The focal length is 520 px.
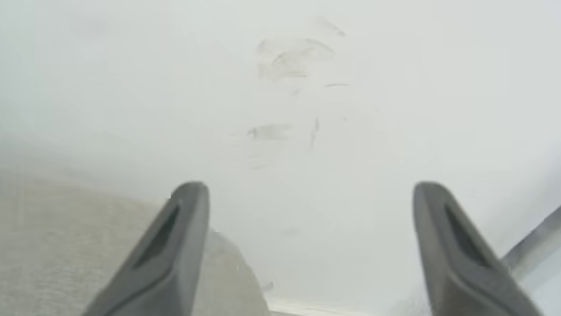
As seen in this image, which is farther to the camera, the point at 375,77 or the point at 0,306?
the point at 375,77

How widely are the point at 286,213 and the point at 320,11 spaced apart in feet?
0.902

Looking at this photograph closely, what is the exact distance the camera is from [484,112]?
64.4 cm

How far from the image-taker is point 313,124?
607mm

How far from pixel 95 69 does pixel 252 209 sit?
0.849ft

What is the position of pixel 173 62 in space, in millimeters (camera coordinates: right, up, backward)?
(-107, 96, -528)

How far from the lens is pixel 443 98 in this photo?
61.8 centimetres

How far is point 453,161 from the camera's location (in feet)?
2.250

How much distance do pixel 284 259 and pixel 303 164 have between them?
0.556ft

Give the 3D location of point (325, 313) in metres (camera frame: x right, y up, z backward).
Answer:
(0.072, -0.250, -0.834)

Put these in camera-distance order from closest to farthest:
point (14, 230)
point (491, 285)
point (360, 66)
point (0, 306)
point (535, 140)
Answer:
point (491, 285) < point (0, 306) < point (14, 230) < point (360, 66) < point (535, 140)

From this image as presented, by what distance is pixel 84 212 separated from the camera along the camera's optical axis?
0.390 metres

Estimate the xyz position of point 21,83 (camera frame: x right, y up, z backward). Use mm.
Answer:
(-248, 72, -511)

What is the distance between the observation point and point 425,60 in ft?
1.906

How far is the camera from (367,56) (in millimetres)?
566

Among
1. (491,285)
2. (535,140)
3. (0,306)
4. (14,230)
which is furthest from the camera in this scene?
(535,140)

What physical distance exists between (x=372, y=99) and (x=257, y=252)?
27.1 centimetres

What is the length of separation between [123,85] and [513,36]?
429mm

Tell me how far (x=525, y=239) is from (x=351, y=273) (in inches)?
11.36

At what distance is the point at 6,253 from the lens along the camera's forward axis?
326 mm

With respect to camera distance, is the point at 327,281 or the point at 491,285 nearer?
the point at 491,285

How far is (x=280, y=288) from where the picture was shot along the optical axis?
778 mm

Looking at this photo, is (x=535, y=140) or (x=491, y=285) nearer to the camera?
(x=491, y=285)
